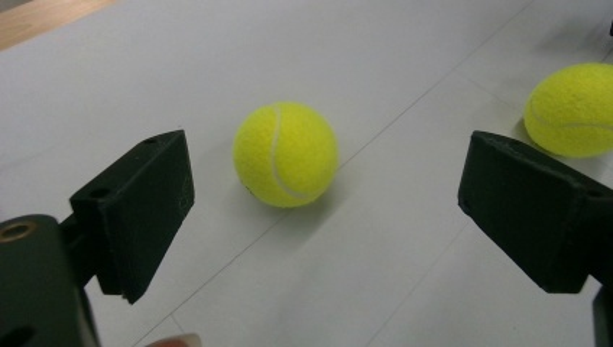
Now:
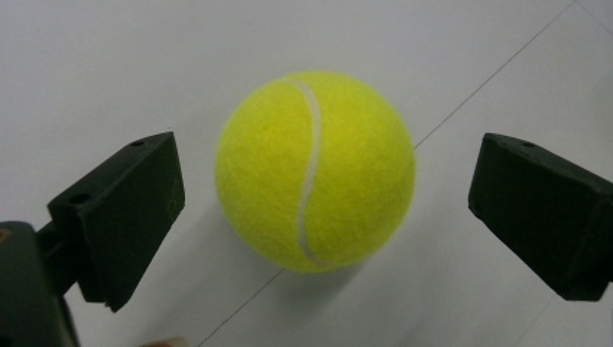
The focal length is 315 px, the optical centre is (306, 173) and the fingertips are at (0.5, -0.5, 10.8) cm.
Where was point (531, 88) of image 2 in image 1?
[431, 118]
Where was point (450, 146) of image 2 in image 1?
[379, 154]
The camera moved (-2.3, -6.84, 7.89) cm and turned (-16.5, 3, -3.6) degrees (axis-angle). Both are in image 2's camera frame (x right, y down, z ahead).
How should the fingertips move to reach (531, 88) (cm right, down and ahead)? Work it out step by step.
Same point in image 1: (431, 118)
Lens distortion: small
Corrected for the turn = (431, 118) rotated by (16.5, -3, 3.6) degrees = (429, 27)
Parallax in x = 429 - 531 = -102 px
Pixels from centre = 429 - 306 = 123 px
Depth = (focal length × move right - pixels from centre × move ahead) / parallax = (315 × (-2.3) - 123 × 7.89) / (-102) = (-724.5 - 970.47) / (-102) = -1694.97 / (-102) = 16.6 cm
Right of the camera = (x - centre x) × depth / focal length = (531 - 306) × 16.6 / 315 = 11.9 cm
Down from the camera = (y - centre y) × depth / focal length = (88 - 173) × 16.6 / 315 = -4.5 cm
From the fingertips = (right, down, depth) - fingertips = (11.9, -4.5, 16.6) - (0.5, -0.5, 10.8) = (11.4, -4.0, 5.8) cm
Between the fingers? no
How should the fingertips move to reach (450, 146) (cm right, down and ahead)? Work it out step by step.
Same point in image 1: (379, 154)
Lens distortion: small
Corrected for the turn = (379, 154) rotated by (16.5, -3, 3.6) degrees = (370, 64)
Parallax in y = 64 - 146 = -82 px
Pixels from centre = 64 - 173 = -109 px
Depth = (focal length × move down - pixels from centre × move ahead) / parallax = (315 × (-6.84) - (-109) × 7.89) / (-82) = (-2154.6 - (-860.01)) / (-82) = -1294.59 / (-82) = 15.8 cm
Right of the camera = (x - centre x) × depth / focal length = (450 - 306) × 15.8 / 315 = 7.2 cm
Down from the camera = (y - centre y) × depth / focal length = (146 - 173) × 15.8 / 315 = -1.4 cm
From the fingertips = (right, down, depth) - fingertips = (7.2, -1.4, 15.8) - (0.5, -0.5, 10.8) = (6.7, -0.9, 5.0) cm
Between the fingers? no
